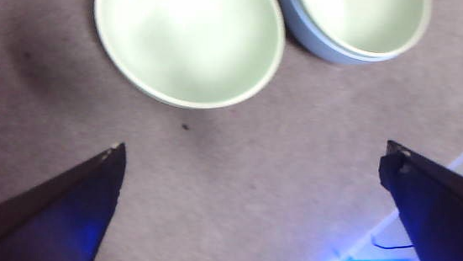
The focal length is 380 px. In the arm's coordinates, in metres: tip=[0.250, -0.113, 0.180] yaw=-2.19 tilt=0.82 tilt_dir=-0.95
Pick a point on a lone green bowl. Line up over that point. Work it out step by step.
Lone green bowl: pixel (189, 21)
Where the gripper would land: (178, 202)
Error right in the image ~ -0.004 m
Error up in the image ~ 0.147 m
Image right, in the arm's axes = (cos(yaw), sin(yaw)) = (cos(-2.19), sin(-2.19)) = (-0.580, -0.814)
Image up, in the arm's axes = (-sin(yaw), cos(yaw)) = (0.814, -0.580)
Move = error right * image right + error up * image up = -0.004 * (-0.580, -0.814) + 0.147 * (0.814, -0.580) = (0.122, -0.082) m
Goal = tip + move = (0.250, -0.113) + (0.122, -0.082) = (0.372, -0.195) m
Distance to move = sqrt(0.122**2 + (-0.082)**2) = 0.147 m
Lined up before moving (within 0.02 m)? 0.147 >= 0.02, so no
